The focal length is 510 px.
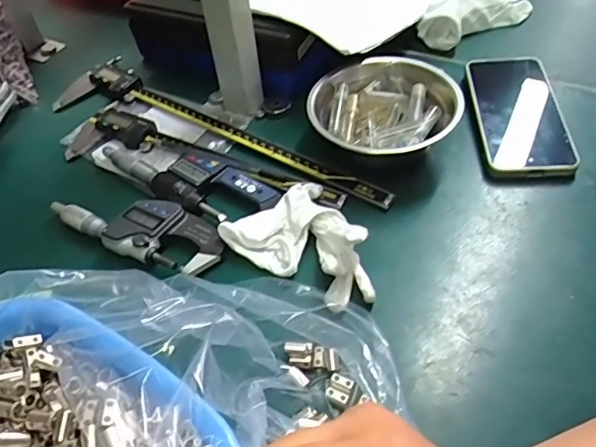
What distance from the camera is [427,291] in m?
0.372

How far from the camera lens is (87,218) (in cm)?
42.2

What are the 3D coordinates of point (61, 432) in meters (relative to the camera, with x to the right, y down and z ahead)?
(-0.116, 0.103, 0.249)

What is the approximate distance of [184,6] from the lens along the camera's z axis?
53.3cm

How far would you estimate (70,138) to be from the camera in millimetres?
518

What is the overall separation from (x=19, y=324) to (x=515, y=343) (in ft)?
1.024

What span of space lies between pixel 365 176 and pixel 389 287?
0.363ft

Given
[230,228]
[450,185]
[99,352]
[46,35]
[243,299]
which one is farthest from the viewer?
[46,35]

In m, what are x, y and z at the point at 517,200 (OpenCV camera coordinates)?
(0.178, -0.019, 0.415)

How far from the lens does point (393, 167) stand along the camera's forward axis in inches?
17.39

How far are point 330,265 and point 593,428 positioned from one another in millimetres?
183

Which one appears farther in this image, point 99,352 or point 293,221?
point 293,221

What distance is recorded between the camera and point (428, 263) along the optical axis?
0.391 metres

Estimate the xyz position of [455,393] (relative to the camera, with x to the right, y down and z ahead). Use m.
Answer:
(0.098, 0.106, 0.317)

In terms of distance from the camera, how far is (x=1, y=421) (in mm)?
263

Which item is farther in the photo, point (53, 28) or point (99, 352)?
point (53, 28)

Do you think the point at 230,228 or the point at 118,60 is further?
the point at 118,60

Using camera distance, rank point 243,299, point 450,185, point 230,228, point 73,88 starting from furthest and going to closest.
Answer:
1. point 73,88
2. point 450,185
3. point 230,228
4. point 243,299

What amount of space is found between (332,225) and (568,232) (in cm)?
18.4

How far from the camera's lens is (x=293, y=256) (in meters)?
0.381

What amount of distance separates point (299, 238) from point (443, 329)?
0.402ft

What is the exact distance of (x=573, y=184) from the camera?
432 mm

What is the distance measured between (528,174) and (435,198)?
8.1 centimetres
